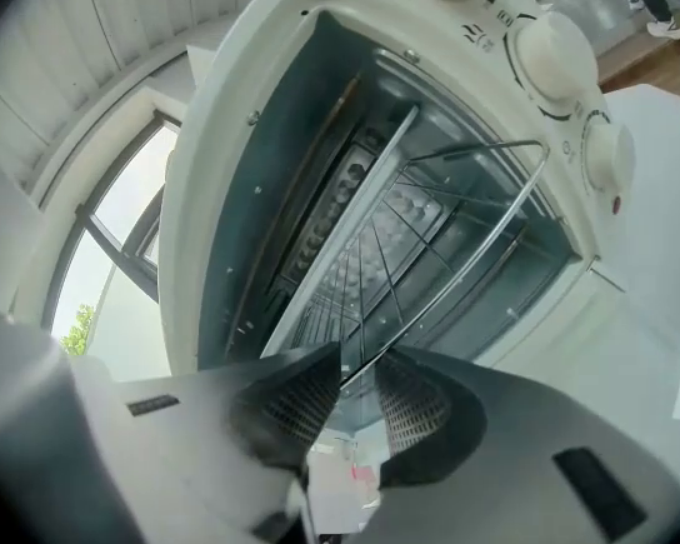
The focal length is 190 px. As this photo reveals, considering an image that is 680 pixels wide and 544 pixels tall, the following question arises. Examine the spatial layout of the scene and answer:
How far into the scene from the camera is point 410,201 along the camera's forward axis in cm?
29.6

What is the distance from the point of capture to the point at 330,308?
0.401 metres

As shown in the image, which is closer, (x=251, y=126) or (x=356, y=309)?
(x=251, y=126)

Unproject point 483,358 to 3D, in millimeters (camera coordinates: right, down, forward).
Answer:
(123, 79, 133)

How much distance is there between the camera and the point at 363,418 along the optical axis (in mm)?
225

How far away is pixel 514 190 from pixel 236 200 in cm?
17.1

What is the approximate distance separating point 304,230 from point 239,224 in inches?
8.82

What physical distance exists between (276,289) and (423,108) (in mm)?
357

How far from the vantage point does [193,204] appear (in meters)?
0.074

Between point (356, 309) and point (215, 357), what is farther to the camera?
point (356, 309)

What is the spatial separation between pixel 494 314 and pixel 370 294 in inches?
9.79

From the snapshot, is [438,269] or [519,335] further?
[438,269]

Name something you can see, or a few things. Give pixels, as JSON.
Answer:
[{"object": "wire rack", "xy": [459, 224]}, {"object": "baking tray", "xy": [348, 236]}]

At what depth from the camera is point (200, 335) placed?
13.9cm

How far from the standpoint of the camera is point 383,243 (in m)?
0.334

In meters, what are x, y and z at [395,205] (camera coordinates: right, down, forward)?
(0.096, -0.115, 0.304)

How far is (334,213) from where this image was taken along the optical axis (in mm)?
309

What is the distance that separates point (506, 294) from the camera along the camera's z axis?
137mm
